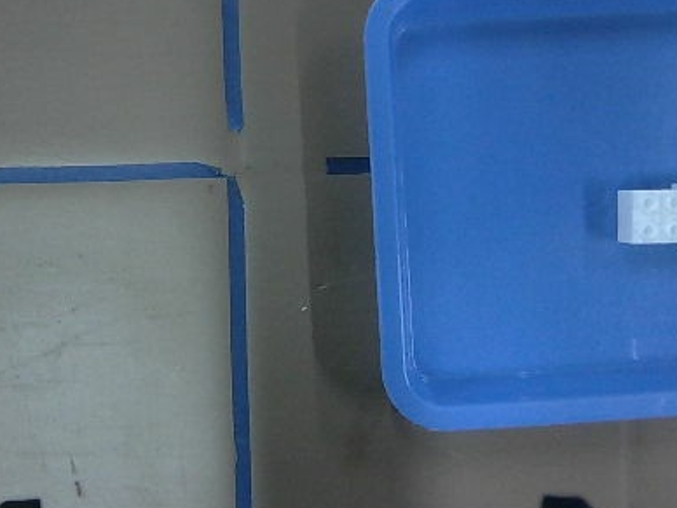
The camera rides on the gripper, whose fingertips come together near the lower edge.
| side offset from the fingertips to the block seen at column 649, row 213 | 23.3 cm to the right |
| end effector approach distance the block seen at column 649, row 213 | 32.7 cm |
